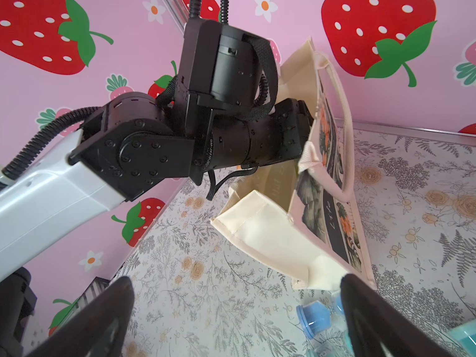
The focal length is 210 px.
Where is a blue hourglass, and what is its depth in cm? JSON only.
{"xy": [312, 316], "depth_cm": 33.3}
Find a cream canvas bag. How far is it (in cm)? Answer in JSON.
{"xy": [267, 231], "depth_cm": 26.2}
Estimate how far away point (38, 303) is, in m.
0.58
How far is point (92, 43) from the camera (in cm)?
52.0
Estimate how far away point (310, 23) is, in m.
0.44
